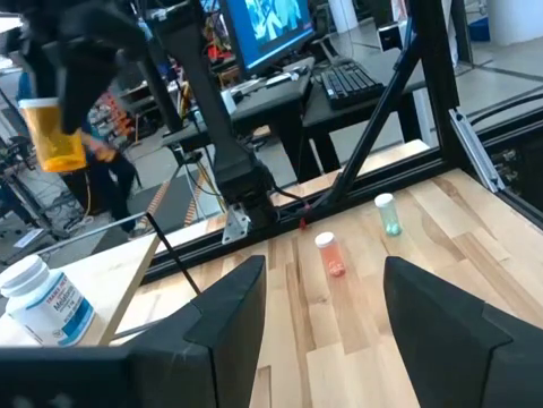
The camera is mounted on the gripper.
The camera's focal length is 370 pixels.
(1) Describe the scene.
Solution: Two small capped containers stand on a wooden work surface in front of a pair of dark gripper fingers, with a white bottle off to the left. Black metal framing and another robot arm rise behind the surface. The background is a cluttered workspace with a monitor, a keyboard and cables.
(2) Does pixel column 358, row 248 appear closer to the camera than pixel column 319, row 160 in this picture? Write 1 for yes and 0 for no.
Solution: 1
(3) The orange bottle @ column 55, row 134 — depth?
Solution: Relative to the camera, the orange bottle @ column 55, row 134 sits at a depth of 34.4 centimetres.
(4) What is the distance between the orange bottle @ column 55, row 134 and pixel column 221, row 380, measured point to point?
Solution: The distance of the orange bottle @ column 55, row 134 from pixel column 221, row 380 is about 35.0 centimetres.
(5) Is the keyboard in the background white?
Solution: No, the keyboard in the background is black.
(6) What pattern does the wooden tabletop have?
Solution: It has a pattern of light and darker wood strips joined side by side, like butcher block.
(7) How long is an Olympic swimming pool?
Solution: 50 metres
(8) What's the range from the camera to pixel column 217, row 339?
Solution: In camera coordinates, pixel column 217, row 339 has a depth of 6.2 centimetres.
